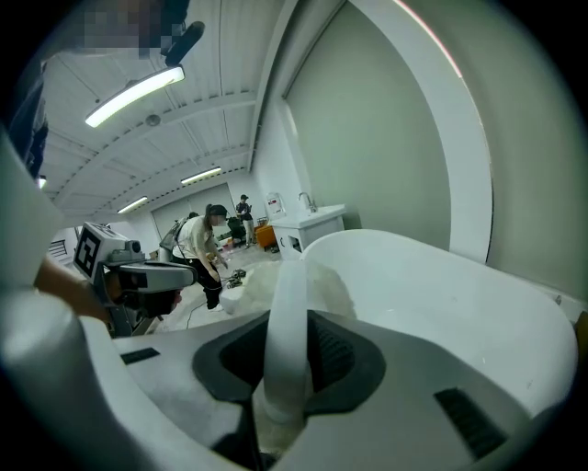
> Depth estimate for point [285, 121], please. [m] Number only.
1.59
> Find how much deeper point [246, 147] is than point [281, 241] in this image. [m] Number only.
1.43
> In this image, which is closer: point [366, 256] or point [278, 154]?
point [366, 256]
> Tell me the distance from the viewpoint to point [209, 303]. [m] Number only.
1.47
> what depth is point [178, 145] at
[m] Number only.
2.00
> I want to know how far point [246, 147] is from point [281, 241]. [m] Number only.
3.03
